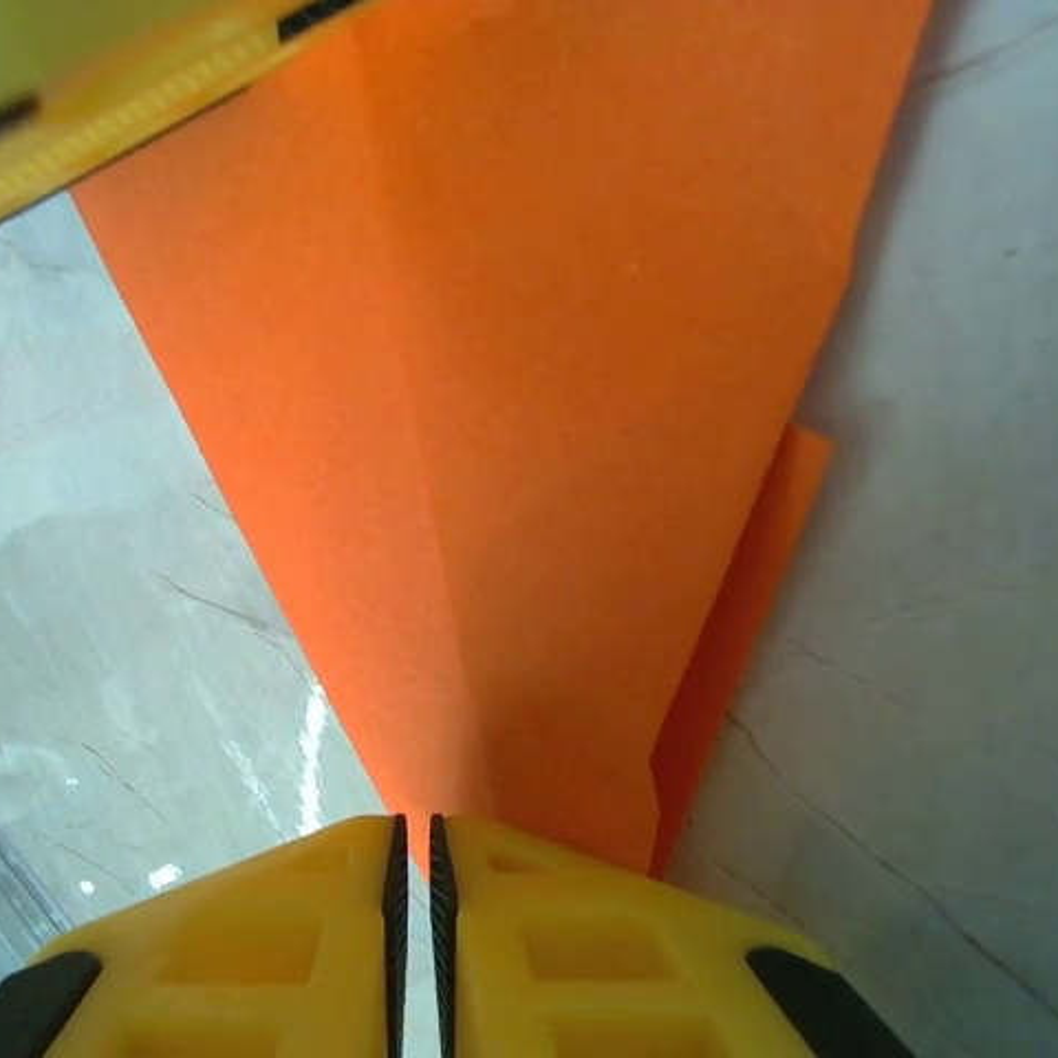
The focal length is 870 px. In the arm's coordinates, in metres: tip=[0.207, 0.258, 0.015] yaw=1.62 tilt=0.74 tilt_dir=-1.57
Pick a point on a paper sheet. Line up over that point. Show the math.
Paper sheet: pixel (596, 331)
Going straight down, the gripper lands at: (471, 816)
Offset right in the picture ~ 0.013 m
Offset up in the picture ~ 0.056 m
Picture right, in the arm's axes = (cos(yaw), sin(yaw)) = (cos(1.62), sin(1.62)) = (-0.049, 0.999)
Picture up, in the arm's axes = (-sin(yaw), cos(yaw)) = (-0.999, -0.049)
Move = offset right * picture right + offset up * picture up = 0.013 * (-0.049, 0.999) + 0.056 * (-0.999, -0.049) = (-0.057, 0.010) m
Target = tip + move = (0.207, 0.258) + (-0.057, 0.010) = (0.150, 0.268) m
Distance to move = sqrt((-0.057)**2 + 0.010**2) = 0.058 m
Lined up before the move (within 0.02 m)? 0.058 >= 0.02, so no
